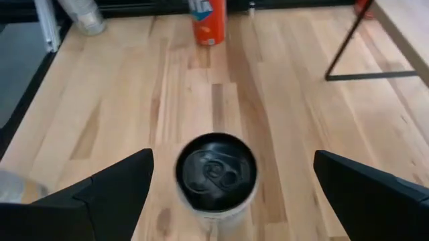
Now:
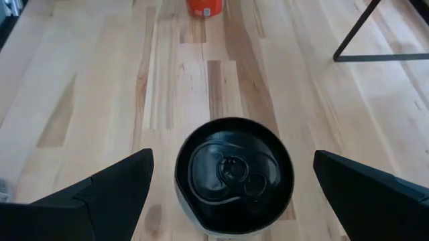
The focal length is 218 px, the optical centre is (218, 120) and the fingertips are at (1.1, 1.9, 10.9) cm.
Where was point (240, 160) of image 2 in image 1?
[219, 163]
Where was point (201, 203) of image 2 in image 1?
[192, 193]
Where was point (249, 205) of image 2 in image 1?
[225, 193]
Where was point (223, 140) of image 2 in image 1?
[209, 149]
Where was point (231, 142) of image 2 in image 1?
[214, 150]
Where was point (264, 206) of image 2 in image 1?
[235, 194]
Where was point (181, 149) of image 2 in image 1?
[179, 156]
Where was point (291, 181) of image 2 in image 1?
[255, 176]
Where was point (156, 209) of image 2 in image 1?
[165, 212]
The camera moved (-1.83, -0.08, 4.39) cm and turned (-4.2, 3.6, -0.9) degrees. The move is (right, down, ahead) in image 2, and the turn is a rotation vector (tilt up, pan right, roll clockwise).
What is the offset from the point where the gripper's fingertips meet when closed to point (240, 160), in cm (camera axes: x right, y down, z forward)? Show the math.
Match in image 1: (219, 163)
Lens distortion: small
Corrected for the turn = (219, 163) rotated by (4.2, -3.6, 0.9) degrees = (205, 147)
Parallax in x = 205 - 240 = -35 px
Pixels from centre = 205 - 218 = -13 px
Depth = (focal length × move right - pixels from centre × move ahead) / parallax = (218 × (-1.83) - (-13) × 4.39) / (-35) = (-398.94 - (-57.07)) / (-35) = -341.87 / (-35) = 9.8 cm
Right of the camera = (x - centre x) × depth / focal length = (240 - 218) × 9.8 / 218 = 1.0 cm
Down from the camera = (y - centre y) × depth / focal length = (160 - 120) × 9.8 / 218 = 1.8 cm
From the fingertips = (right, down, depth) - fingertips = (1.0, 1.8, 9.8) - (1.1, 1.9, 10.9) = (-0.1, -0.1, -1.1) cm
Would closing now pinch that exact spot? yes
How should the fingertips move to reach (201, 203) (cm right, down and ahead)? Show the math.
Match in image 1: (192, 193)
Lens distortion: small
Corrected for the turn = (192, 193) rotated by (4.2, -3.6, 0.9) degrees = (178, 176)
Parallax in y = 176 - 203 = -27 px
Pixels from centre = 176 - 120 = 56 px
Depth = (focal length × move down - pixels from centre × move ahead) / parallax = (218 × (-0.08) - 56 × 4.39) / (-27) = (-17.44 - 245.84) / (-27) = -263.28 / (-27) = 9.8 cm
Right of the camera = (x - centre x) × depth / focal length = (201 - 218) × 9.8 / 218 = -0.8 cm
Down from the camera = (y - centre y) × depth / focal length = (203 - 120) × 9.8 / 218 = 3.7 cm
From the fingertips = (right, down, depth) - fingertips = (-0.8, 3.7, 9.8) - (1.1, 1.9, 10.9) = (-1.9, 1.8, -1.1) cm
Would closing now pinch that exact spot? maybe
